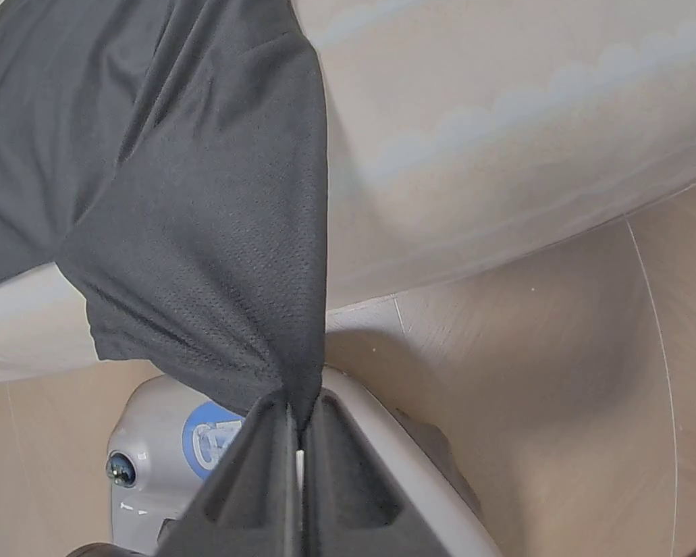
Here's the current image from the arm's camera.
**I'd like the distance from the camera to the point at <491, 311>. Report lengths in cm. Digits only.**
53.1

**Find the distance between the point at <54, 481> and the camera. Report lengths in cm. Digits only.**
72.4

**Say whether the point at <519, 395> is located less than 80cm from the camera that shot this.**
Yep.

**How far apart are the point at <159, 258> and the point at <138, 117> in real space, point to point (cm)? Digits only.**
8.9

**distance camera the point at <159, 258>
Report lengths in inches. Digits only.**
6.1

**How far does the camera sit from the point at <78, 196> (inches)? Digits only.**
7.0

